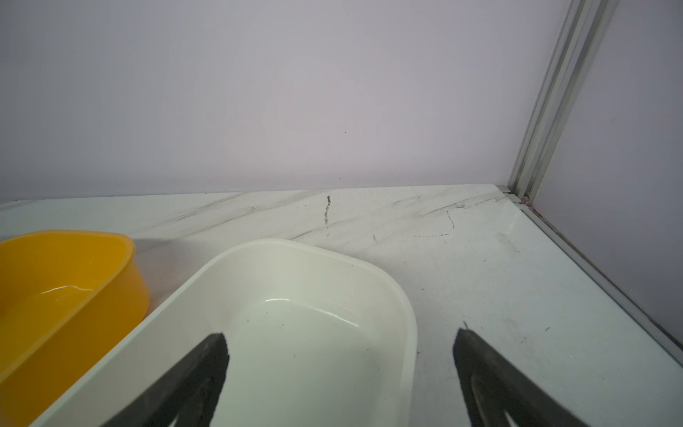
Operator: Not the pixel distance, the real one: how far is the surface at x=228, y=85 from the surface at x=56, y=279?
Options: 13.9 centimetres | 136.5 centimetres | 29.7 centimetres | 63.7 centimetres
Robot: 29.7 centimetres
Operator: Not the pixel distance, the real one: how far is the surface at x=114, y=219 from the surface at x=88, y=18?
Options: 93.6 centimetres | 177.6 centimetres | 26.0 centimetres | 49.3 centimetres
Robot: 26.0 centimetres
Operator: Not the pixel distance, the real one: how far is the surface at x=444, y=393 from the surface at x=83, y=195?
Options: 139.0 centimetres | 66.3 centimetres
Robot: 66.3 centimetres
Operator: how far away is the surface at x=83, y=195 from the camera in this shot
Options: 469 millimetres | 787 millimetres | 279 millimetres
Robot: 469 millimetres
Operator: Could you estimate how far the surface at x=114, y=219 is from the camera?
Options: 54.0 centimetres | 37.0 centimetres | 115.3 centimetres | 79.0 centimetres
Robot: 37.0 centimetres
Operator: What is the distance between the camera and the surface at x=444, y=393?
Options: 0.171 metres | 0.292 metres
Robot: 0.171 metres
